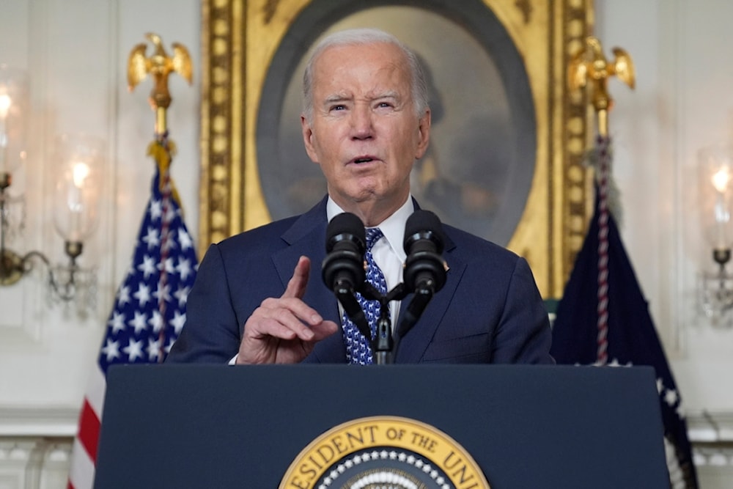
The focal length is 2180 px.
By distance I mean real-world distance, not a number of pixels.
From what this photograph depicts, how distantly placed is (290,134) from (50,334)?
57.9 inches

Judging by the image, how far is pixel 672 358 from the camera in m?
10.2

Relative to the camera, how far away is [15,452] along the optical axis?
9953 millimetres

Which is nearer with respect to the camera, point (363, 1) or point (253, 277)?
point (253, 277)

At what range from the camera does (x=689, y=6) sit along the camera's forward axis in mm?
10578

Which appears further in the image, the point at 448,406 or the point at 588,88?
the point at 588,88

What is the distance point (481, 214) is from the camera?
10328mm

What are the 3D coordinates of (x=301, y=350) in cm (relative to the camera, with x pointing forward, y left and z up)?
(378, 11, -18)

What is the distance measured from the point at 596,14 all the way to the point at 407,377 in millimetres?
7870

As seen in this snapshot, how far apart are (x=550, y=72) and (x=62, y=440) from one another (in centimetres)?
287

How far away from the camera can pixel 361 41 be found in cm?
494

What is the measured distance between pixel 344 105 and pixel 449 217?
17.9 feet

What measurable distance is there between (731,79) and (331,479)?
26.0ft

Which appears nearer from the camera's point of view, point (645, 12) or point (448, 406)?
point (448, 406)

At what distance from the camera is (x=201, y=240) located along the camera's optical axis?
33.2 ft

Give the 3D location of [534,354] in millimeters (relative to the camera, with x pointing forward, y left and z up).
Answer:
(4738, -365, -239)

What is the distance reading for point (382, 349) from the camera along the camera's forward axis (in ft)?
10.7

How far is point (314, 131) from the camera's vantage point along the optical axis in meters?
5.02

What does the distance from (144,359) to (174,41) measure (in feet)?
5.45

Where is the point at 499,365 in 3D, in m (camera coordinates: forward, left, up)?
(2.92, -0.18, -0.16)

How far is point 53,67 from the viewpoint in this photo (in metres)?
10.3

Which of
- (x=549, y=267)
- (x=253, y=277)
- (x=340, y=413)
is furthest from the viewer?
(x=549, y=267)

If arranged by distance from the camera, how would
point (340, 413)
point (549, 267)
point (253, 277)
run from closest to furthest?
point (340, 413), point (253, 277), point (549, 267)
